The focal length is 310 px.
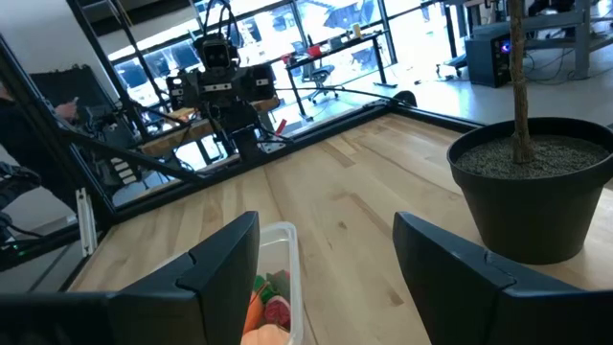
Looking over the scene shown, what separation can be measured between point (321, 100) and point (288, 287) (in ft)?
11.45

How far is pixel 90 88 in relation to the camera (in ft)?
9.68

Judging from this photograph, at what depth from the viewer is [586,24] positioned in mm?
2491

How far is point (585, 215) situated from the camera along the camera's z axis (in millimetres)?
240

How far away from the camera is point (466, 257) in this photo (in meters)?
0.07

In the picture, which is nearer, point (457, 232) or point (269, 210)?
point (457, 232)

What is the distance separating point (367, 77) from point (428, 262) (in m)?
4.01

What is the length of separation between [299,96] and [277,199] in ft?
10.22

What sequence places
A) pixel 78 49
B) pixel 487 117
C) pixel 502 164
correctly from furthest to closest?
pixel 78 49
pixel 487 117
pixel 502 164

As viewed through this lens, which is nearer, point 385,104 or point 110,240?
point 110,240

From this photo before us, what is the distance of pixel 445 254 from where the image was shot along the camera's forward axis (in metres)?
0.08

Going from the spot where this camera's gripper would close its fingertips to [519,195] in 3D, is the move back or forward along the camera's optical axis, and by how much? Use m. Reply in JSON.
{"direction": "forward", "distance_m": 0.123}

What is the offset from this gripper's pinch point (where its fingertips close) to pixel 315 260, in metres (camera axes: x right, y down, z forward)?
(0.002, 0.085, 0.263)

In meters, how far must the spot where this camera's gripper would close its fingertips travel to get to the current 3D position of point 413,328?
0.20

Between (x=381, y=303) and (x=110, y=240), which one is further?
(x=110, y=240)

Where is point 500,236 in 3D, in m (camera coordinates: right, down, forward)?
(0.172, 0.056, 0.273)

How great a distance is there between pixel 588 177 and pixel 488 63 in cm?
346.3

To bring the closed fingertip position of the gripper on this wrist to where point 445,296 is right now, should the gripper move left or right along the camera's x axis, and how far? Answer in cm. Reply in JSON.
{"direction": "right", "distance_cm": 2.4}

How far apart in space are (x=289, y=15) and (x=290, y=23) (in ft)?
0.26

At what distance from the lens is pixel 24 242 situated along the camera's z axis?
0.71 m

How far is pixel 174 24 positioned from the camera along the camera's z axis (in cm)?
328.0

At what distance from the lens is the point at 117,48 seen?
314.9 centimetres

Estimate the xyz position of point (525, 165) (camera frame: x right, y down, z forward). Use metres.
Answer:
(0.187, -0.006, 0.262)

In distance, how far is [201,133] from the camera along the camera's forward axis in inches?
71.73

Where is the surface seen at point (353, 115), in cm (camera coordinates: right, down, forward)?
(12.7, -15.0, 81.6)

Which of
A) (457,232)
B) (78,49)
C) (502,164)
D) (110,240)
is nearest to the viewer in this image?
(502,164)

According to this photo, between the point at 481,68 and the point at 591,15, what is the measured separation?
2.842 ft
